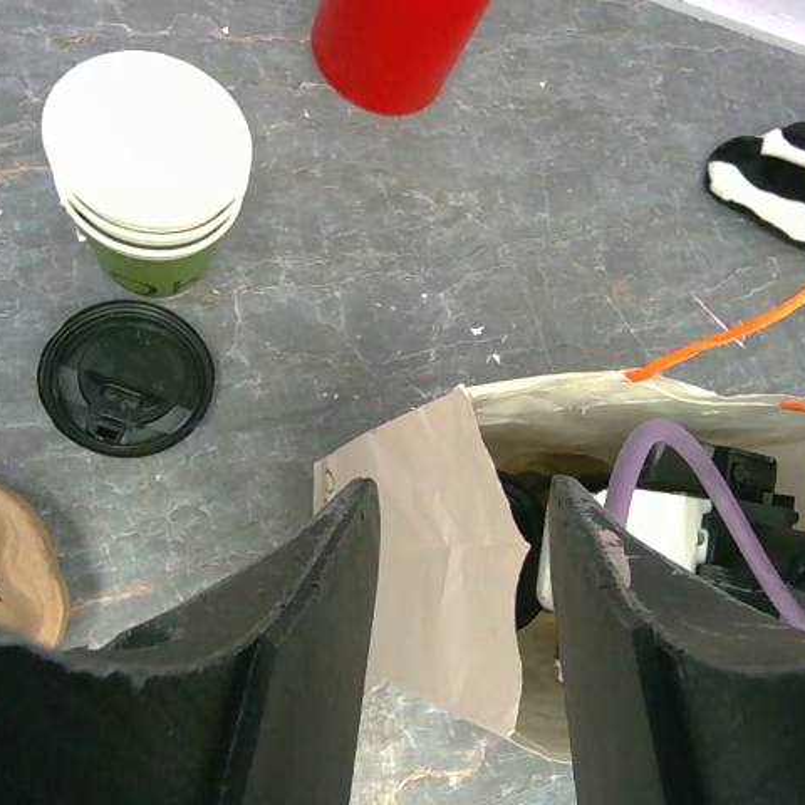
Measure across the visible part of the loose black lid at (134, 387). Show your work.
True span ≈ 9.2 cm
Endpoints: (67, 320), (183, 436)
Apparent span = √((183 - 67)² + (436 - 320)²) = 164 px
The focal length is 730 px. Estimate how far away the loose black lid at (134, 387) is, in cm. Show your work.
Distance from the camera = focal length · true span / apparent span = 730 · 9.2 / 164 = 41.0 cm
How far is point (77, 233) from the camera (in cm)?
44.6
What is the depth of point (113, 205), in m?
0.32
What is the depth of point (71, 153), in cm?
31.7
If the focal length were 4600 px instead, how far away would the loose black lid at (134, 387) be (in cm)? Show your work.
Distance from the camera = focal length · true span / apparent span = 4600 · 9.2 / 164 = 258.0 cm
